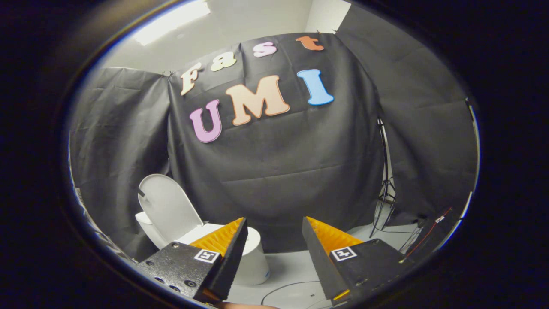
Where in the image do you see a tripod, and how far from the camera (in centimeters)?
[384,189], 77.4 centimeters

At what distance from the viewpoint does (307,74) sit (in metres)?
0.718

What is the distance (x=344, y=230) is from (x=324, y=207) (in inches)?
13.87

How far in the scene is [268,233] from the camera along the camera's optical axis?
0.811 m

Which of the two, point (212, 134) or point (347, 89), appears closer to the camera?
point (347, 89)

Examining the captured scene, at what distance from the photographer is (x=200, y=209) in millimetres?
876

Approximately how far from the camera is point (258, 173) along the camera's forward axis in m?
0.792

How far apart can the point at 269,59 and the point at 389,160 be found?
47.73 inches

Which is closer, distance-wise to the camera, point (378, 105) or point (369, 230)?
point (378, 105)

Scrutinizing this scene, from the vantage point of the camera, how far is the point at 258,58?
743 millimetres

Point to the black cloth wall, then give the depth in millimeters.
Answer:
(279,171), 776 millimeters

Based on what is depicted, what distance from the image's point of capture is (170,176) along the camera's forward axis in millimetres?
804

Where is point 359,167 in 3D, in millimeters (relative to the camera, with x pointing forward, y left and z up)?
(732, -491, -69)

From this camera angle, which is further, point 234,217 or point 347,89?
point 234,217

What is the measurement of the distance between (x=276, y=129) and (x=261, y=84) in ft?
1.196

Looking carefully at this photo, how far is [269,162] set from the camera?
78.1 cm

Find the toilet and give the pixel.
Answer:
(253, 262)

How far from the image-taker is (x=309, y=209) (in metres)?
0.770

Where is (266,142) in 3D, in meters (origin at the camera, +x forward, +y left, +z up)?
(0.778, 0.070, 0.097)

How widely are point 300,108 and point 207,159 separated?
69.4 centimetres
